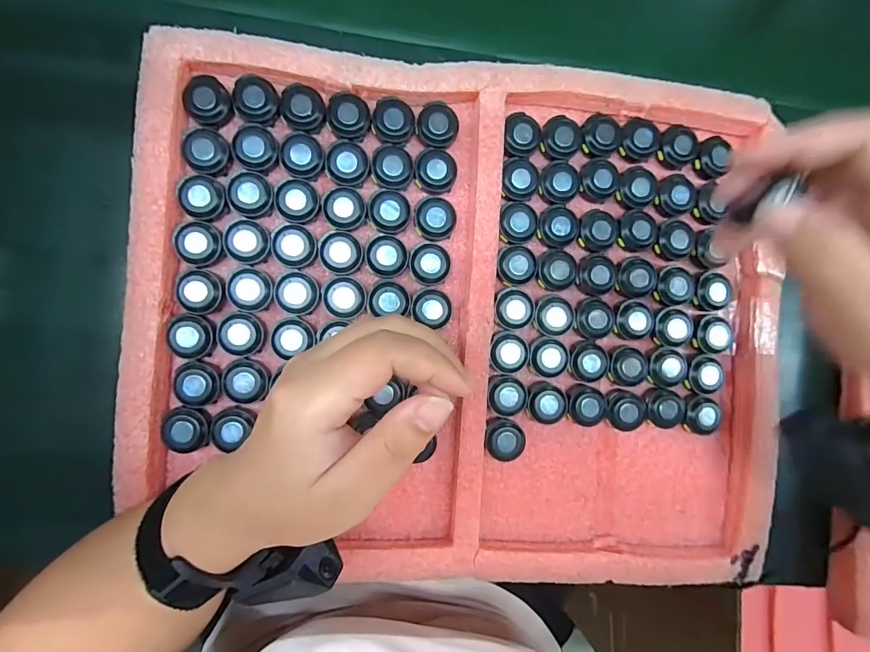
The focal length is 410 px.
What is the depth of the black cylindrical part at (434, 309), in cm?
28.8
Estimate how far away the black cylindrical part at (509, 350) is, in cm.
29.6
